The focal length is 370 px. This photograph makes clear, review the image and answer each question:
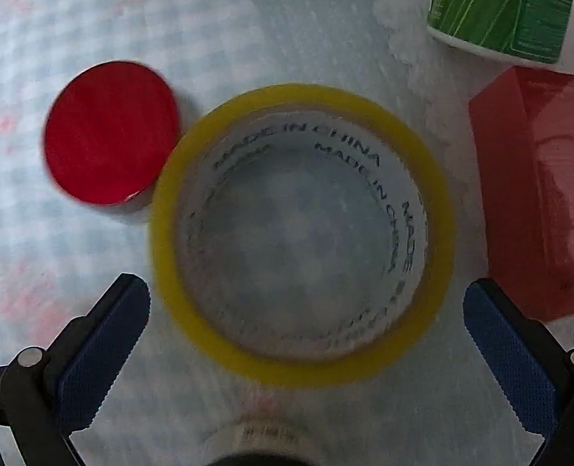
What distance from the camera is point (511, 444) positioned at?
0.13 m

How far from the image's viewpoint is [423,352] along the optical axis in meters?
0.13

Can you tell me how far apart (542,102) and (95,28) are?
7.79 inches

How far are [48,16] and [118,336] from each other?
16.3 centimetres

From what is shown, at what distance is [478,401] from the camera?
0.13 m

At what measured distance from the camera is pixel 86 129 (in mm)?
115

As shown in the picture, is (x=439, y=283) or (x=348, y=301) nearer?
(x=439, y=283)

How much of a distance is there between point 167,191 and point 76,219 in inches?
1.89

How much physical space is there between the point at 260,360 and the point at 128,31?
0.478 ft

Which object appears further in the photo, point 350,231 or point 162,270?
point 350,231

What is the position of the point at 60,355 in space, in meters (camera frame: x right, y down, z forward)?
(-0.053, 0.031, 0.074)

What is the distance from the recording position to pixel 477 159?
0.465ft

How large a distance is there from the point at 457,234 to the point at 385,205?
0.03 m

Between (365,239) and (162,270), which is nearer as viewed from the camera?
(162,270)

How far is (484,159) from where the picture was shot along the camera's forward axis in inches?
5.46

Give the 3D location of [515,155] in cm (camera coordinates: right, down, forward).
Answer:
(8.6, -2.7, 12.0)

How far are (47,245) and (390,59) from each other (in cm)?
16.4

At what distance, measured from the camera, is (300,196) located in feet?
0.45

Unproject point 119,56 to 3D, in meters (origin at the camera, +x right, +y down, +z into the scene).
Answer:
(-0.075, -0.074, 0.138)

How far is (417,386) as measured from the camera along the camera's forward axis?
131 millimetres

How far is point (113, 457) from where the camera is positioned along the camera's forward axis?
4.85 inches
